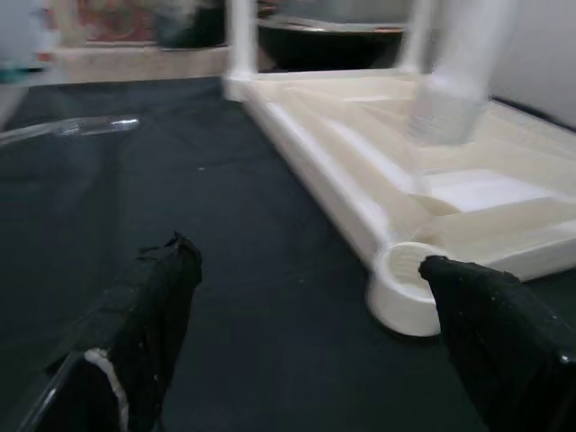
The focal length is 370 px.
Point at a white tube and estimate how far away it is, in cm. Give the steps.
Location: (243, 36)
Edge pixels: (229, 50), (256, 51)
Apparent size = √((256 - 229)² + (51 - 50)²) = 27 px
Physical size ≈ 4.4 cm
Depth = focal length × physical size / apparent size = 370 × 4.4 / 27 = 60.3 cm
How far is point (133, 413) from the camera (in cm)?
6.4
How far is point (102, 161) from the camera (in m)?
0.425
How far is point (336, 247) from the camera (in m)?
0.318
